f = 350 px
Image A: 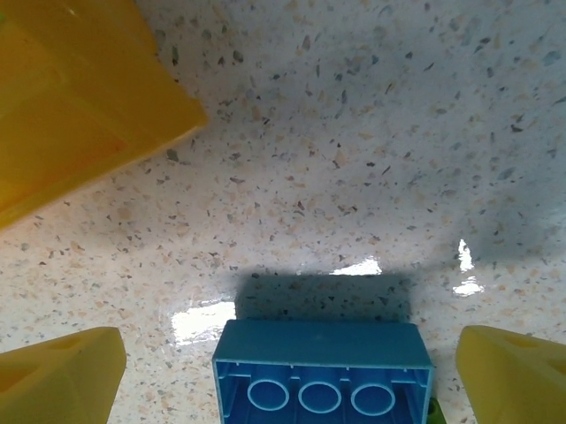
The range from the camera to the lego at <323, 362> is 0.10 metres.
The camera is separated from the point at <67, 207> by 0.12 metres.
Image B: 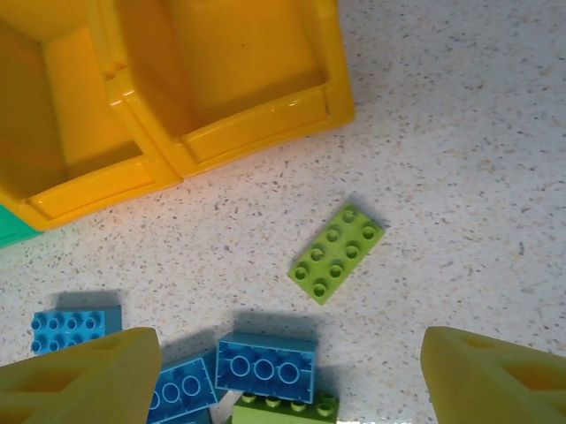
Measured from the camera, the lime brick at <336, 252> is 0.23 metres away.
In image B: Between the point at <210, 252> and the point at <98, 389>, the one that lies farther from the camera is the point at <210, 252>.
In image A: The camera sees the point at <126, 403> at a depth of 0.15 metres.
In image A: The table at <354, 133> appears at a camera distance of 0.10 metres.
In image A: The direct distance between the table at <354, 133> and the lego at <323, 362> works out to 0.07 metres.
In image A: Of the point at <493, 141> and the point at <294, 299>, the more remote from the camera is the point at <294, 299>.
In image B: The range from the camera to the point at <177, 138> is 0.21 metres.
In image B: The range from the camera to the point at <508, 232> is 0.21 metres.
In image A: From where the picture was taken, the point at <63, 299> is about 0.13 metres away.
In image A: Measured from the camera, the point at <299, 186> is 0.11 metres away.
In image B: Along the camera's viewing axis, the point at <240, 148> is 0.22 metres out.
